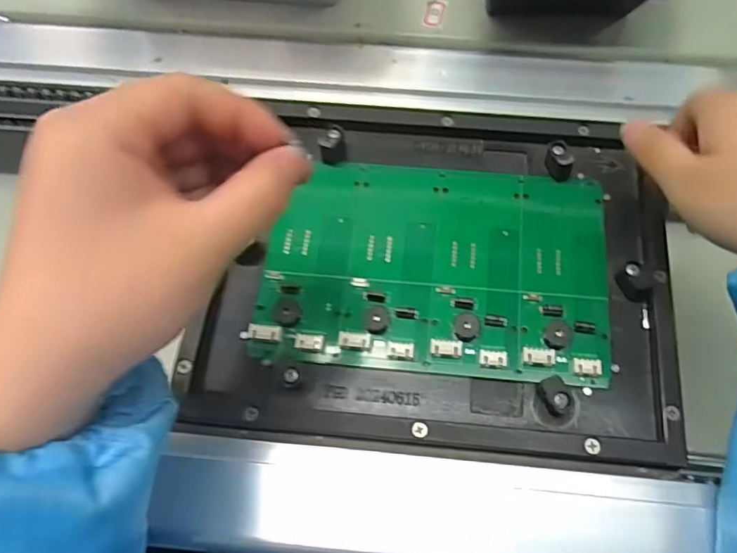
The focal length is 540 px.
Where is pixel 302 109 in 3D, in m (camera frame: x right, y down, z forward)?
(-0.039, -0.100, 0.328)

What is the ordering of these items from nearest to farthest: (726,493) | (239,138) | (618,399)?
(239,138)
(726,493)
(618,399)

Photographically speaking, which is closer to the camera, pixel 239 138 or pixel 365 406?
pixel 239 138

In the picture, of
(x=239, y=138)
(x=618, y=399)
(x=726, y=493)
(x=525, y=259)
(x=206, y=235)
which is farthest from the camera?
(x=525, y=259)

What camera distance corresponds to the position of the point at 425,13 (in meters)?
0.353

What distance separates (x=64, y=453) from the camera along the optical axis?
0.545 ft

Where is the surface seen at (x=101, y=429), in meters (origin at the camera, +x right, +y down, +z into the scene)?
(-0.084, 0.048, 0.179)

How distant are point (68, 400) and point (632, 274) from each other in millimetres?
245

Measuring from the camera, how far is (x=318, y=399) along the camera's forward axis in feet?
0.864

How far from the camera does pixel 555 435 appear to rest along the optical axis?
24.1cm

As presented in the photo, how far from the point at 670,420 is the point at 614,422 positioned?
24mm

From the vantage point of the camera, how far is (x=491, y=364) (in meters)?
0.259

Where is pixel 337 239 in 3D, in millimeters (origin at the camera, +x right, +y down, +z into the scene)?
(-17, -20, 301)

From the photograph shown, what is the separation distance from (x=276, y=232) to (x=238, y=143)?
117mm

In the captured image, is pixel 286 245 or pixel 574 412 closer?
pixel 574 412

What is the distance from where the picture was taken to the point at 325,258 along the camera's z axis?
297 millimetres

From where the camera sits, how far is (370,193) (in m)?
0.310

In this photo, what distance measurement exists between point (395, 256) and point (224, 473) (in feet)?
0.510

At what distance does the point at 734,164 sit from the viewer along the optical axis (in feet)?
0.666

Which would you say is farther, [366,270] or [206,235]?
[366,270]

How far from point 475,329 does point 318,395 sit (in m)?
0.083

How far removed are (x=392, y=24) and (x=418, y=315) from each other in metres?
0.199

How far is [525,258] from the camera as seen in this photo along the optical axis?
285 millimetres
